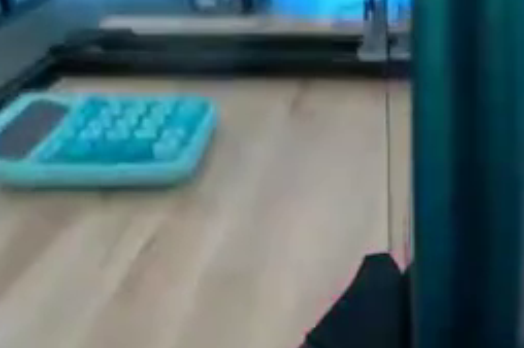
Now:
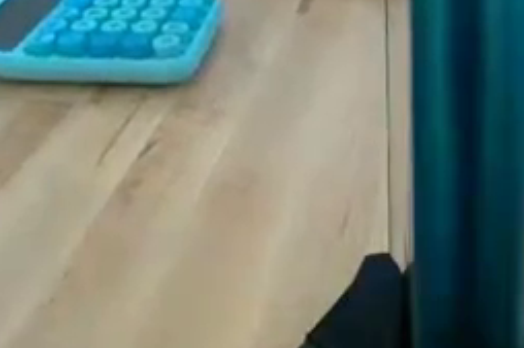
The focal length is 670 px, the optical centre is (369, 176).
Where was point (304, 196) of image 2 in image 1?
[295, 283]
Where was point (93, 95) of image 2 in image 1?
[98, 200]
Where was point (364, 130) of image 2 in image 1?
[351, 219]
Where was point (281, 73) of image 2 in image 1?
[274, 169]
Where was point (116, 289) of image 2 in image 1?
out of view
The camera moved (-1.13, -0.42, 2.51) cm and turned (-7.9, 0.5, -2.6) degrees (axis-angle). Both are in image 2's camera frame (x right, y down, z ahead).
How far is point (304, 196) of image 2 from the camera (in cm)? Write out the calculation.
Same point in image 1: (295, 283)
Lens distortion: small
Corrected for the turn = (295, 283) rotated by (7.9, -0.5, 2.6) degrees = (287, 186)
Shift in x = 287 - 304 = -17 px
Pixels from centre = 287 - 369 = -82 px
Depth = (focal length × move right - pixels from centre × move ahead) / shift = (670 × (-1.13) - (-82) × 2.51) / (-17) = (-757.1 - (-205.82)) / (-17) = -551.28 / (-17) = 32.4 cm
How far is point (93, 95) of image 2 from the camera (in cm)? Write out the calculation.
Same point in image 1: (98, 200)
Lens distortion: small
Corrected for the turn = (98, 200) rotated by (7.9, -0.5, 2.6) degrees = (91, 95)
Shift in x = 91 - 93 = -2 px, too small to triangulate
Depth by eye ≈ 40.4 cm
